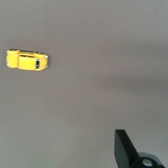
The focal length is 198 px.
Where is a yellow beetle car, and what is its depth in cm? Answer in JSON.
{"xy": [27, 60], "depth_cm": 50.0}
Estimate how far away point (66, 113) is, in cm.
57.9
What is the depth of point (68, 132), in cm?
59.9
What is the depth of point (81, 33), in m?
0.507
